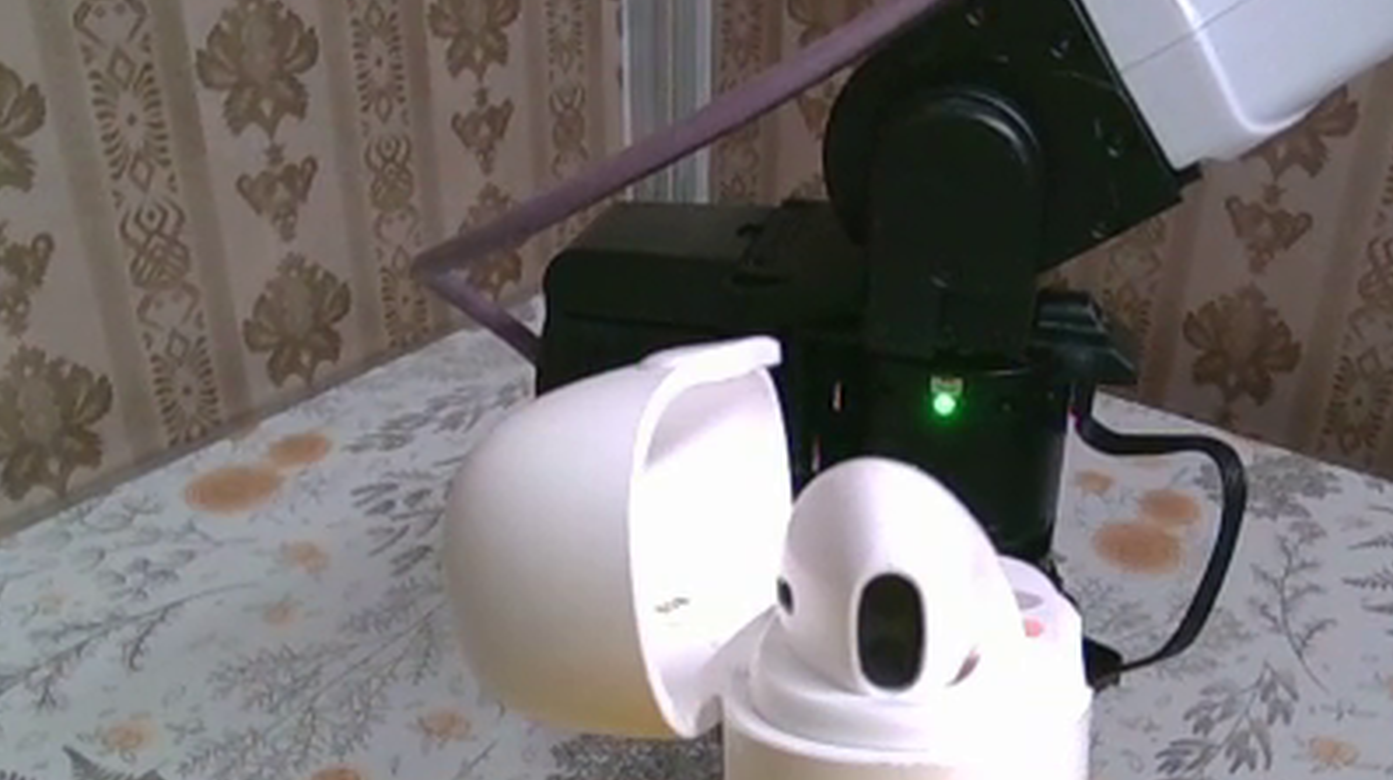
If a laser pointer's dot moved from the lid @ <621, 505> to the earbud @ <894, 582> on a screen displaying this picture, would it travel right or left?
right

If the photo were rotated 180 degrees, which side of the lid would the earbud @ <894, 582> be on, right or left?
left

